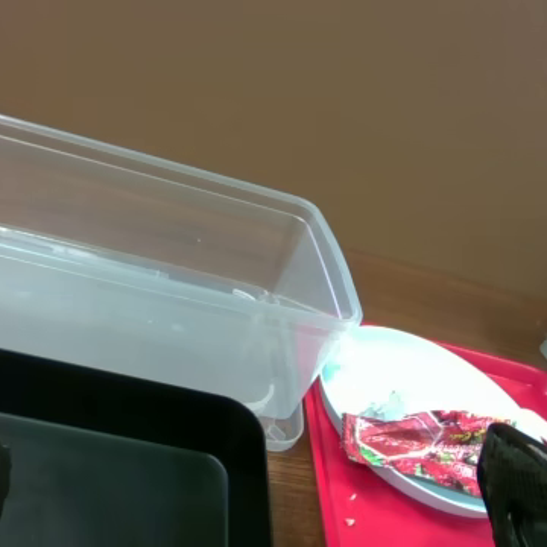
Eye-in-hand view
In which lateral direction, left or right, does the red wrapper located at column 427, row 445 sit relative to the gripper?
Right for the red wrapper located at column 427, row 445.
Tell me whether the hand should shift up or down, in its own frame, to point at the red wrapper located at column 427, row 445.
For pointing at the red wrapper located at column 427, row 445, the required vertical shift in the gripper frame is down.
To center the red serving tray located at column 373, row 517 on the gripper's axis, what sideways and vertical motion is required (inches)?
It's 3.1 inches right and 7.5 inches down in the gripper's frame.
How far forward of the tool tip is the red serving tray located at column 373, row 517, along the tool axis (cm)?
Around 13.3 centimeters forward.
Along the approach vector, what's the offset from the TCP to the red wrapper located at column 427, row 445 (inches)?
Around 6.6 inches forward.
